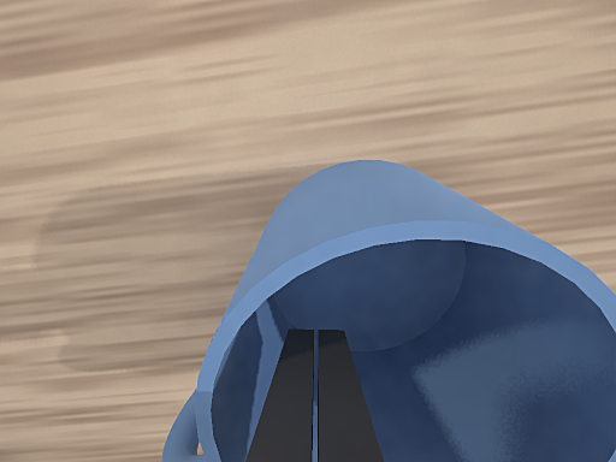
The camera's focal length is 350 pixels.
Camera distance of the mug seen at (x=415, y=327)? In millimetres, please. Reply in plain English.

The distance from the camera to the mug seen at (x=415, y=327) is 141 millimetres.

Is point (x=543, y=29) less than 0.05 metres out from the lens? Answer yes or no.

no

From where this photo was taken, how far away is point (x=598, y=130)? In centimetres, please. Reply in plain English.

The distance from the camera to point (x=598, y=130) is 11.9 centimetres.

